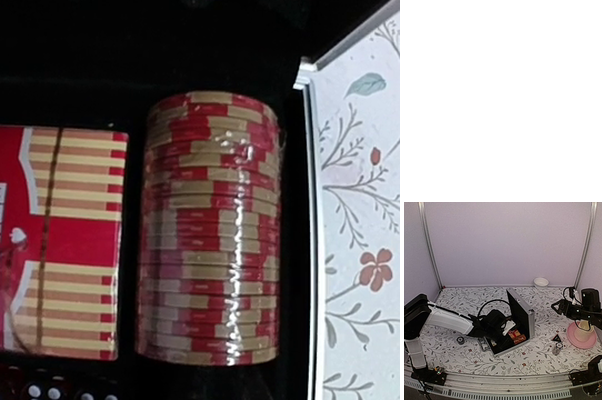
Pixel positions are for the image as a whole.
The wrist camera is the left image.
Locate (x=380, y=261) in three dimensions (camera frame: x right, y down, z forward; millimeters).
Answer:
(73, 26, 141)

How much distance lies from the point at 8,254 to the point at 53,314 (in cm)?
2.0

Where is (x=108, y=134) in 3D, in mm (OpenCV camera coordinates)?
(-27, -19, 106)

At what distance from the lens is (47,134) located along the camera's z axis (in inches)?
4.06

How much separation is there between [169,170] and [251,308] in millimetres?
39

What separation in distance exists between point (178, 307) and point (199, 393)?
0.81 inches

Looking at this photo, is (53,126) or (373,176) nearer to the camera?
(53,126)

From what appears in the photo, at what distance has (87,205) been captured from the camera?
10.1 cm

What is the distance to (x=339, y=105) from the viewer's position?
0.152 meters

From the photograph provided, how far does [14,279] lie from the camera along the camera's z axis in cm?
9.4

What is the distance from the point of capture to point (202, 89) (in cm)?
10.0

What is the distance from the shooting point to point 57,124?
0.103m

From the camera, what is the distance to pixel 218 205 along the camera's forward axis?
3.49 inches

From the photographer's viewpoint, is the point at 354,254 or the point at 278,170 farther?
the point at 354,254

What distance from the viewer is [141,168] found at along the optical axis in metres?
0.107

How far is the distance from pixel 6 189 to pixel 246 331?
0.245ft
